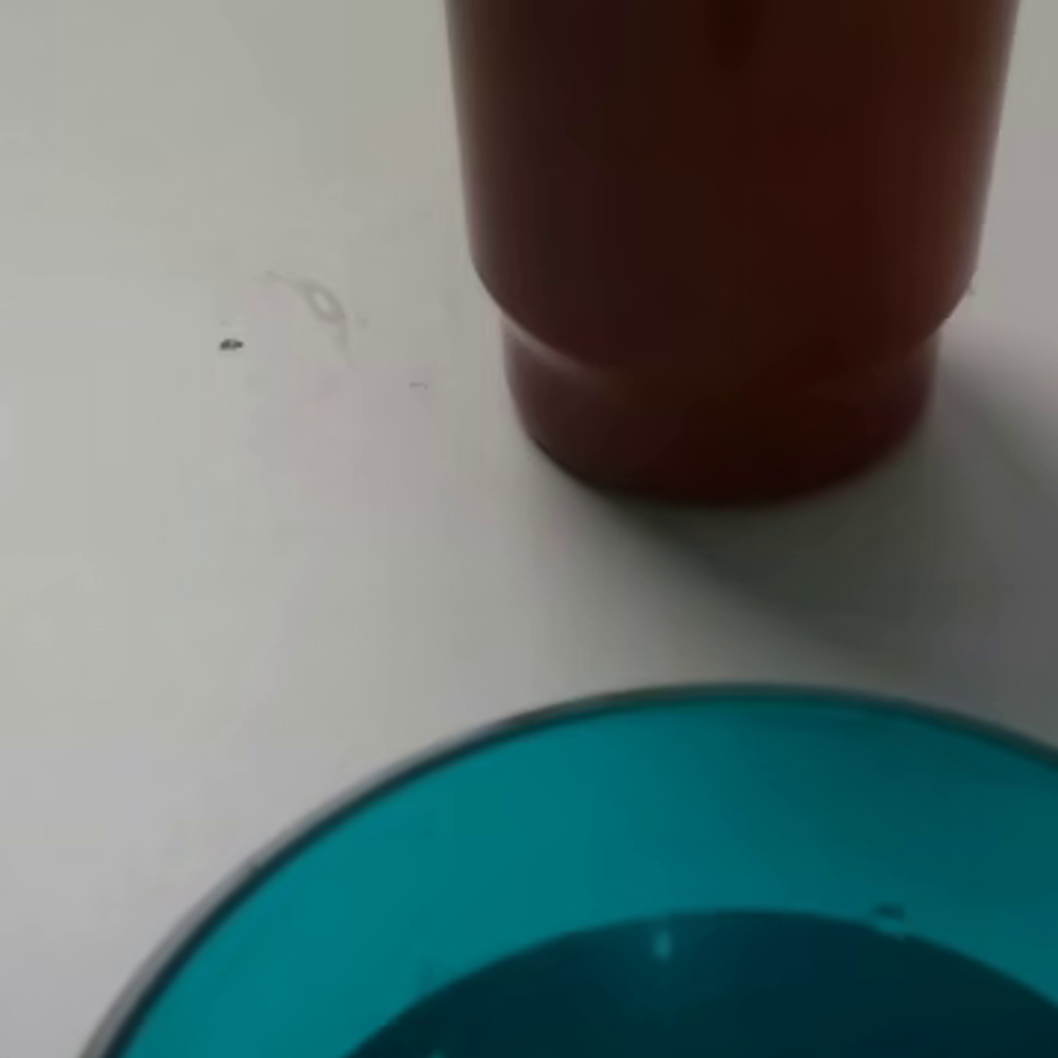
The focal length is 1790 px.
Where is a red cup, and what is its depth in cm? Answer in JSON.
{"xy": [726, 181], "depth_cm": 22.4}
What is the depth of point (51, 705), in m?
0.240
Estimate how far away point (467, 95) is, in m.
0.234
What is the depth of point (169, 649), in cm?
24.7
